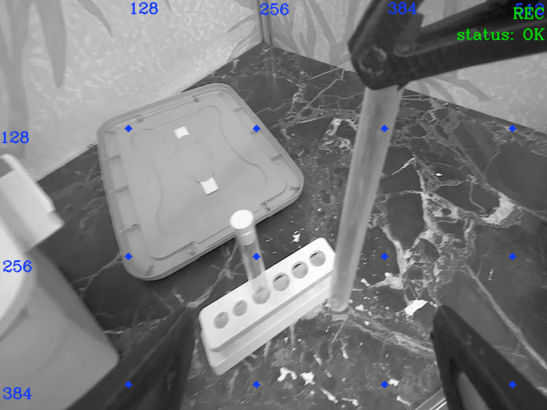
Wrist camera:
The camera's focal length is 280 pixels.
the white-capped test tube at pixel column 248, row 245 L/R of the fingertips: left
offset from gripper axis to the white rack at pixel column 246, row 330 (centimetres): 6.1 to the left / 15.3 down
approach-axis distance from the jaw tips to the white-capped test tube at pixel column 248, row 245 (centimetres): 9.7
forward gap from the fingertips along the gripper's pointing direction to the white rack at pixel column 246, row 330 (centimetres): 10.3
